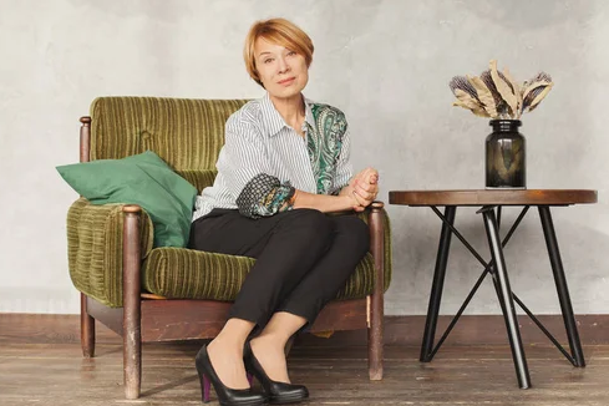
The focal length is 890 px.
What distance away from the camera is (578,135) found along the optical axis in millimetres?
3414

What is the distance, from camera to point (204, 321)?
2.40 m

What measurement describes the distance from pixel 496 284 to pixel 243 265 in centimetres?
76

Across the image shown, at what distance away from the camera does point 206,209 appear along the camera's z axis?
2.71 meters

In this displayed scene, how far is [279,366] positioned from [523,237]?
152 cm

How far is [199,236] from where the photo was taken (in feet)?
8.61

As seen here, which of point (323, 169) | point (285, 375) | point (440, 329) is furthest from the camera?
point (440, 329)

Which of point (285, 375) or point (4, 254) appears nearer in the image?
point (285, 375)

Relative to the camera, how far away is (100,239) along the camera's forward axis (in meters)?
2.40

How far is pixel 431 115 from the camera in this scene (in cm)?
344

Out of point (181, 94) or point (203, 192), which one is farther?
point (181, 94)

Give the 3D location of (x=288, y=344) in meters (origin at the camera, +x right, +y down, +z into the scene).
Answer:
(-0.05, 0.40, 2.51)

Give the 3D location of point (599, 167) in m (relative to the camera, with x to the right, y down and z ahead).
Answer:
(1.15, -0.14, 3.42)

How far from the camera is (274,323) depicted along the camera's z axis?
2313 millimetres

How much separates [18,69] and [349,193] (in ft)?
5.29

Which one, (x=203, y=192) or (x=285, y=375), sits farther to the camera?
(x=203, y=192)

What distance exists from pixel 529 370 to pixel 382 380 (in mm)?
509

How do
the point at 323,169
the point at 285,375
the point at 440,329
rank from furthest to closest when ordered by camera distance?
the point at 440,329
the point at 323,169
the point at 285,375

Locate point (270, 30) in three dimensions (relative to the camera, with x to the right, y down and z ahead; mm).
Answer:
(-100, -515, 2641)

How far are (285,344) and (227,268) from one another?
26cm

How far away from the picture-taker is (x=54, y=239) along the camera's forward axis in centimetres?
351

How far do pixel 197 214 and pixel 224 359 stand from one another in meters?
0.64

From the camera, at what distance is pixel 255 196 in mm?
2480
